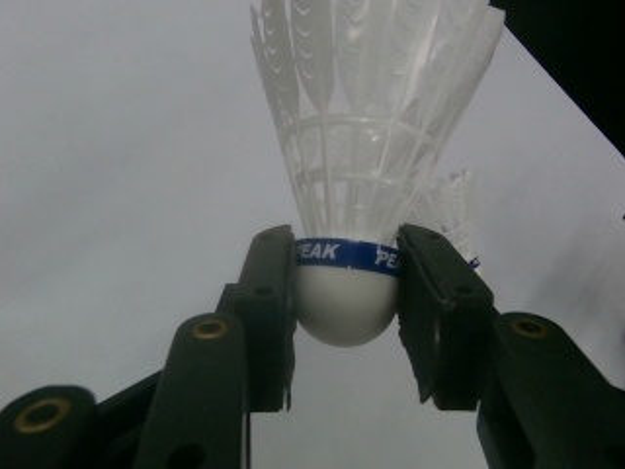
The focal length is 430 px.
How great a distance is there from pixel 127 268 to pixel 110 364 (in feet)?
0.17

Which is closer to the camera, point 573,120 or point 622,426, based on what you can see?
point 622,426

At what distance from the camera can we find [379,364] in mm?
261

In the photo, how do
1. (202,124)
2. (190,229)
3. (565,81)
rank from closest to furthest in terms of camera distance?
1. (190,229)
2. (202,124)
3. (565,81)

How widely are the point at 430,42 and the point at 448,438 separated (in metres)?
0.25

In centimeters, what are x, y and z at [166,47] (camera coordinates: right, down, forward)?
(-9.8, -12.6, 28.3)

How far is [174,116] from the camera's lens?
0.882 feet

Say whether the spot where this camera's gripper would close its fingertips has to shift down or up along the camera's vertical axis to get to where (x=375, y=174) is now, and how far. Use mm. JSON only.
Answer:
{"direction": "up", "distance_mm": 18}

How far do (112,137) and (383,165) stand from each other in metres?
0.22

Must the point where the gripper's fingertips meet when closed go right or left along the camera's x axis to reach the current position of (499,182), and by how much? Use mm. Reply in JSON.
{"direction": "right", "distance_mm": 146}

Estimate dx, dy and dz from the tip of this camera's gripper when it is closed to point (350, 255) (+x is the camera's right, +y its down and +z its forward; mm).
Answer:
(0, -4, -34)

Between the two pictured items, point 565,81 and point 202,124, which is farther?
point 565,81

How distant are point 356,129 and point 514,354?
0.146 ft

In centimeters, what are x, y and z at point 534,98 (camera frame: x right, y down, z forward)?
(21.1, -12.9, 40.6)

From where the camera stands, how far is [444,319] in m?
0.07

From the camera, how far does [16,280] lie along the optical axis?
0.21m

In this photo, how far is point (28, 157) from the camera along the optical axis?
0.752 feet

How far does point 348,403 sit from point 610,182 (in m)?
0.33

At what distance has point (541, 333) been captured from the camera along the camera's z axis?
0.224 ft

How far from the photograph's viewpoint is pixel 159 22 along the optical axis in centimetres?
28.7

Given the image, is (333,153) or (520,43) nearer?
(333,153)

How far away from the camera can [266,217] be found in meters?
0.27

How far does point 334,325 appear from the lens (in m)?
0.08

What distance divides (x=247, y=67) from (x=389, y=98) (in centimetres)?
25.3

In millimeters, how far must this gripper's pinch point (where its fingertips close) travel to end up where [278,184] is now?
172

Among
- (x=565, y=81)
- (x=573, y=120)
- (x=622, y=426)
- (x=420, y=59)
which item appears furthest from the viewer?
(x=565, y=81)

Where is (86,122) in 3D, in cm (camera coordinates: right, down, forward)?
(-13.4, -6.7, 24.7)
